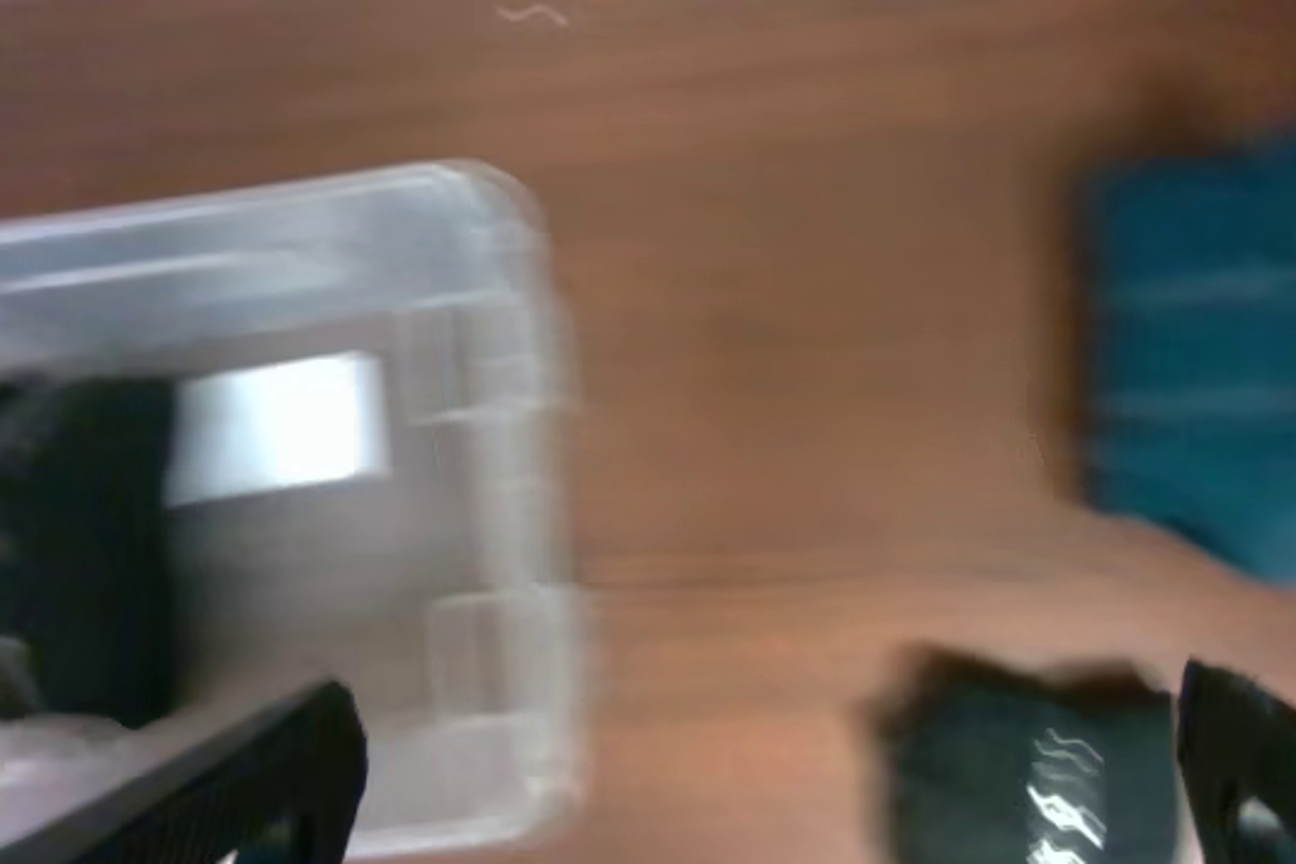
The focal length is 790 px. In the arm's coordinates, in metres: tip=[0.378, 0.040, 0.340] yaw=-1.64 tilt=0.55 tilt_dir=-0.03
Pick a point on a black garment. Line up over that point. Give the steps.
Black garment: pixel (1030, 763)
Where the gripper would land: (756, 569)
Gap right in the picture ~ 0.141 m
Gap up in the picture ~ -0.095 m
Picture right, in the arm's axes = (cos(yaw), sin(yaw)) = (cos(-1.64), sin(-1.64)) = (-0.069, -0.998)
Picture up, in the arm's axes = (-sin(yaw), cos(yaw)) = (0.998, -0.069)
Move = gap right * picture right + gap up * picture up = 0.141 * (-0.069, -0.998) + (-0.095) * (0.998, -0.069) = (-0.105, -0.134) m
Goal = tip + move = (0.378, 0.040) + (-0.105, -0.134) = (0.273, -0.094) m
Distance to move = sqrt((-0.105)**2 + (-0.134)**2) = 0.170 m
Lined up already (within 0.02 m)? 0.170 >= 0.02, so no
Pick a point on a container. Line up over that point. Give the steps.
Container: pixel (336, 299)
Where the gripper would land: (756, 569)
Gap right in the picture ~ -0.240 m
Gap up in the picture ~ 0.152 m
Picture right, in the arm's axes = (cos(yaw), sin(yaw)) = (cos(-1.64), sin(-1.64)) = (-0.069, -0.998)
Picture up, in the arm's axes = (-sin(yaw), cos(yaw)) = (0.998, -0.069)
Move = gap right * picture right + gap up * picture up = -0.240 * (-0.069, -0.998) + 0.152 * (0.998, -0.069) = (0.168, 0.229) m
Goal = tip + move = (0.378, 0.040) + (0.168, 0.229) = (0.546, 0.269) m
Distance to move = sqrt(0.168**2 + 0.229**2) = 0.284 m
Lined up already (within 0.02 m)? 0.284 >= 0.02, so no
